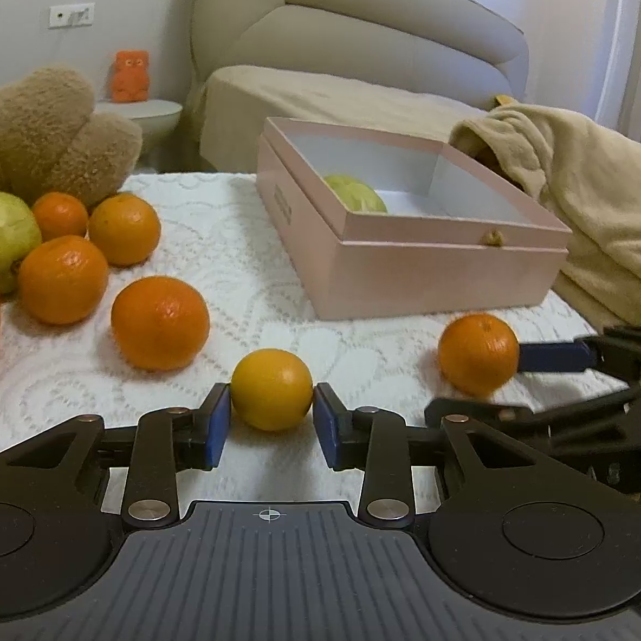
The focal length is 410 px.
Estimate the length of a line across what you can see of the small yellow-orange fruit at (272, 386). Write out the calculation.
Actual size: about 3.2 cm
Edges: (272, 348), (272, 432)
Apparent size = 432 - 348 = 84 px
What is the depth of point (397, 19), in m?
1.306
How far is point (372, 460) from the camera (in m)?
0.079
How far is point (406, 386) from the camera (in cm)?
19.5
